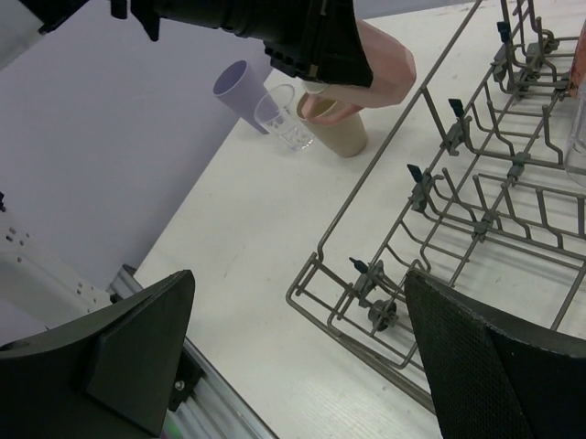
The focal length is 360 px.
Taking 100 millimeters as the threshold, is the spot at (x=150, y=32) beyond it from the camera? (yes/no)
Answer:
yes
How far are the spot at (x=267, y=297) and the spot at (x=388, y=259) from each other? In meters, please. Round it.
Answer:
0.19 meters
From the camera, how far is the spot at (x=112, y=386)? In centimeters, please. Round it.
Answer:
9 centimeters
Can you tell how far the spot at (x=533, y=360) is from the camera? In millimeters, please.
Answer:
61 millimeters
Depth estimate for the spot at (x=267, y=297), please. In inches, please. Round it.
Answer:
21 inches
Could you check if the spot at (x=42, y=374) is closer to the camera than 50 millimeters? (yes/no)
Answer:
no
